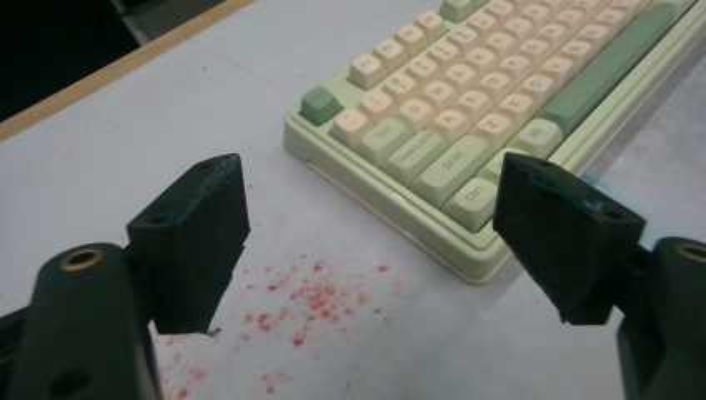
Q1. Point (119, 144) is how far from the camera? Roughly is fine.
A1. 280 mm.

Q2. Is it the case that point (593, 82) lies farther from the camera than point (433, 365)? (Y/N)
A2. Y.

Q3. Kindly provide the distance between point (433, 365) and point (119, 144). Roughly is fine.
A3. 277 mm.

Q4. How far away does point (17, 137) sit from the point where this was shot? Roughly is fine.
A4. 318 mm.

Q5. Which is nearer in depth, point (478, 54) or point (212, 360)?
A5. Point (212, 360).

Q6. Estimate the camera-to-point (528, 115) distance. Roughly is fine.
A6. 179 mm.

